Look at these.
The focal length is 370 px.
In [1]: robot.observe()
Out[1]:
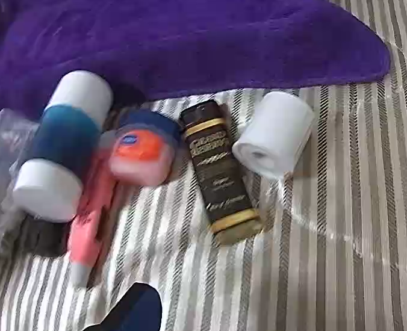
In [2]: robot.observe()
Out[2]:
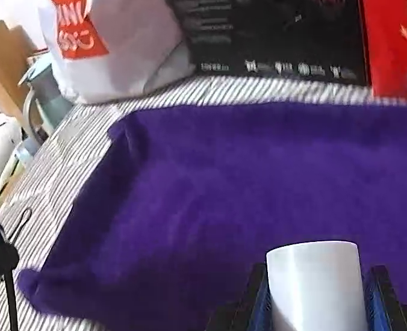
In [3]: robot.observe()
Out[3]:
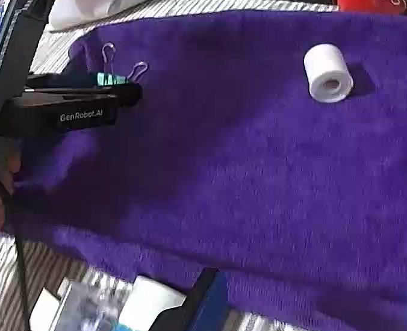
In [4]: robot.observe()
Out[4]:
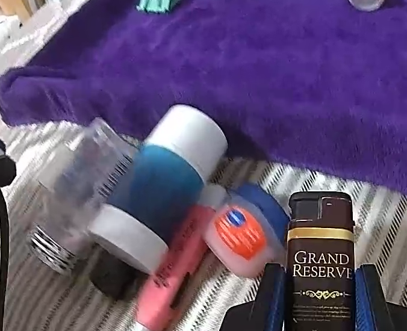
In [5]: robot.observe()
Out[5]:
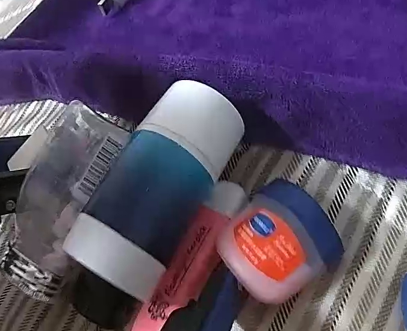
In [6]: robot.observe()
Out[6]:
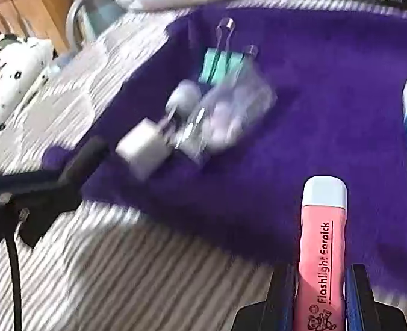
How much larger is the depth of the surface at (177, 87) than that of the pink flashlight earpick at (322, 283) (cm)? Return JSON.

{"result_cm": 19.1}

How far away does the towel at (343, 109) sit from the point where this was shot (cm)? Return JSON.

{"result_cm": 24.9}

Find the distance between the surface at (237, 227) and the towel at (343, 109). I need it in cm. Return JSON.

{"result_cm": 12.6}

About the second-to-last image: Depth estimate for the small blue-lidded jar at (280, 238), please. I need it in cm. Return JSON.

{"result_cm": 11.4}

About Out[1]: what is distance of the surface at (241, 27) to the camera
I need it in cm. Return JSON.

{"result_cm": 18.4}

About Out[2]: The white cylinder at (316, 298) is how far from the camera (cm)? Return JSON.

{"result_cm": 9.6}

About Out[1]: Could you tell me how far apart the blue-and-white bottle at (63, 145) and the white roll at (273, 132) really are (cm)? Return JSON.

{"result_cm": 10.5}

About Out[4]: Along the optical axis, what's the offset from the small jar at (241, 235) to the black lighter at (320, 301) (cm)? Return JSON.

{"result_cm": -5.0}

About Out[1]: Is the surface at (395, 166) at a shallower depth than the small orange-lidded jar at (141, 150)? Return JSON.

{"result": true}

